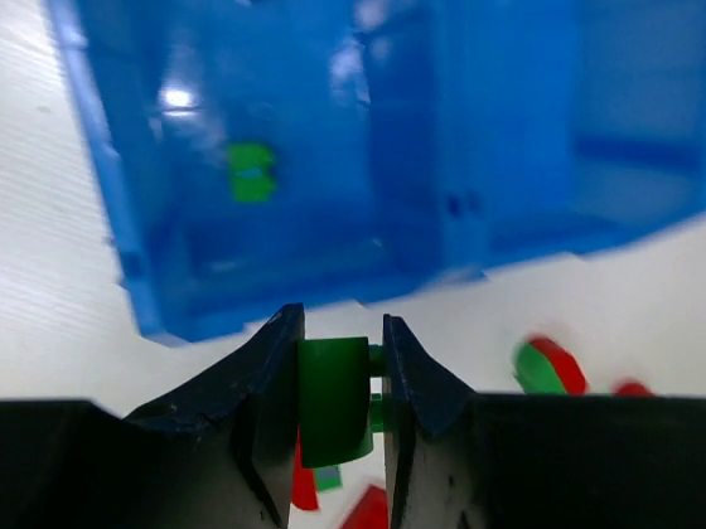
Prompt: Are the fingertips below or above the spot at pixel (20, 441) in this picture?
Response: above

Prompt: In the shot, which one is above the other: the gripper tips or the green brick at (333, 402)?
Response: the gripper tips

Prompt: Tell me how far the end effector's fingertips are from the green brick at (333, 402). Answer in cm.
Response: 2.9 cm

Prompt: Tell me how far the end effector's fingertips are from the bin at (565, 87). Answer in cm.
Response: 28.0 cm

